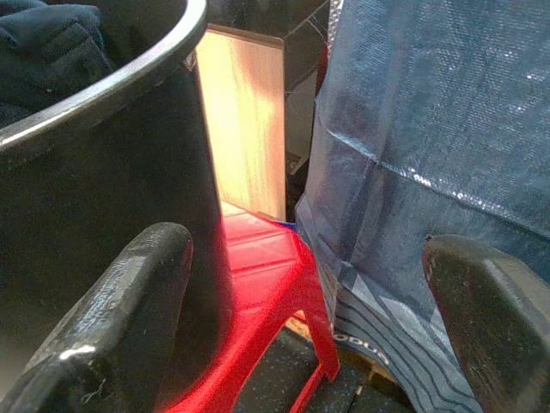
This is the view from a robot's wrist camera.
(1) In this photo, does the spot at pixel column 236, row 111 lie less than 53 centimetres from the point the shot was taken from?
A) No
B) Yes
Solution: A)
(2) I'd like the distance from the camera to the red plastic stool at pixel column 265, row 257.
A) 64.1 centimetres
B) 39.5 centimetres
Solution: B)
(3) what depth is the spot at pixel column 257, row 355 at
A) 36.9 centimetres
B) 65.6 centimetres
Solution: A)
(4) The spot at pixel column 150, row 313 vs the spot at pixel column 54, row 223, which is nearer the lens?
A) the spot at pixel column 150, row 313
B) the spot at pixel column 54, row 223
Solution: A)
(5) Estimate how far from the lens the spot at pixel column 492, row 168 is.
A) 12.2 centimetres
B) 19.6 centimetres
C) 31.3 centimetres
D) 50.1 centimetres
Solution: C)
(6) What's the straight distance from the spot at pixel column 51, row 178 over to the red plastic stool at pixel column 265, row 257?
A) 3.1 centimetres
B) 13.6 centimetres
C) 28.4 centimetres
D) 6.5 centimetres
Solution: C)
